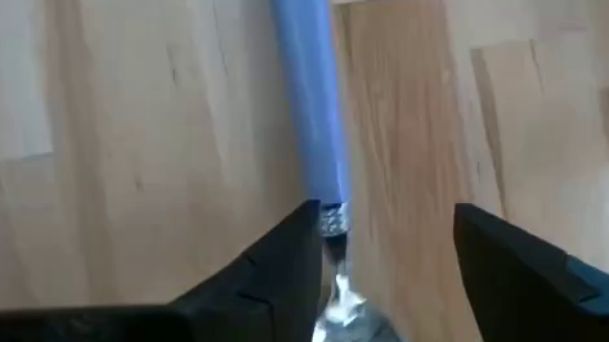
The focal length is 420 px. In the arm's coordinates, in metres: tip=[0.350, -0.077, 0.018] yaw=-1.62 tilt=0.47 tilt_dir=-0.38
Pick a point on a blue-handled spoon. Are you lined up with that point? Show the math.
Blue-handled spoon: pixel (304, 68)
Where the gripper would land: (379, 210)
Error right in the image ≈ -0.025 m
Error up in the image ≈ 0.042 m
Image right, in the arm's axes = (cos(yaw), sin(yaw)) = (cos(-1.62), sin(-1.62)) = (-0.049, -0.999)
Image up, in the arm's axes = (-sin(yaw), cos(yaw)) = (0.999, -0.049)
Move = error right × image right + error up × image up = -0.025 × (-0.049, -0.999) + 0.042 × (0.999, -0.049) = (0.043, 0.023) m
Goal = tip + move = (0.350, -0.077) + (0.043, 0.023) = (0.393, -0.054) m
Distance to move = √(0.043² + 0.023²) = 0.049 m
Lined up (within 0.02 m)? 0.049 ≥ 0.02, so no
